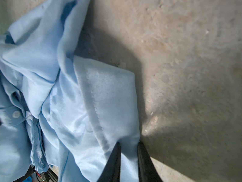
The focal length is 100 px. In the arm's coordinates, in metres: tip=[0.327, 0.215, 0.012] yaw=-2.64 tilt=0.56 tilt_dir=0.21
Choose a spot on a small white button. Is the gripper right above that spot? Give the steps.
Small white button: pixel (16, 114)
Where the gripper would land: (127, 147)
Error right in the image: about -0.188 m
Error up in the image: about -0.008 m, ignoring height (the point only appears above the landing spot because of the viewpoint)
Image right, in the arm's axes = (cos(yaw), sin(yaw)) = (cos(-2.64), sin(-2.64)) = (-0.877, -0.481)
Image up, in the arm's axes = (-sin(yaw), cos(yaw)) = (0.481, -0.877)
Move = error right * image right + error up * image up = -0.188 * (-0.877, -0.481) + (-0.008) * (0.481, -0.877) = (0.161, 0.097) m
Target = tip + move = (0.327, 0.215) + (0.161, 0.097) = (0.488, 0.312) m
Distance to move = sqrt(0.161^2 + 0.097^2) = 0.188 m
Lined up (within 0.02 m)? 0.188 >= 0.02, so no
